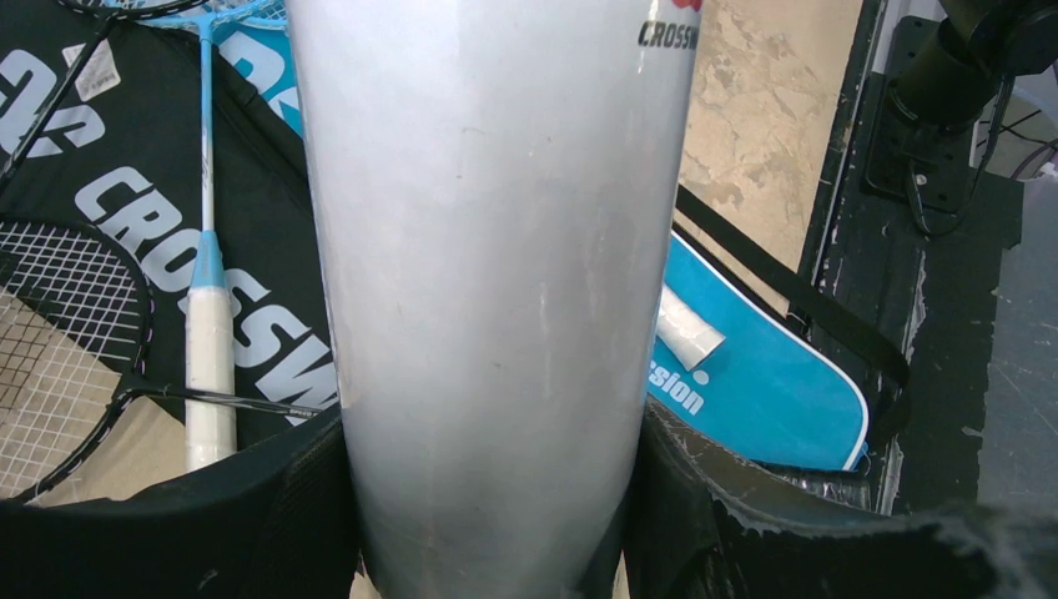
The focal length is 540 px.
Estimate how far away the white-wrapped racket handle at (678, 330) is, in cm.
34.7
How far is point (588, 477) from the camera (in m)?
0.09
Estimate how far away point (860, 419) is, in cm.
31.3
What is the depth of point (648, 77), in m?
0.07
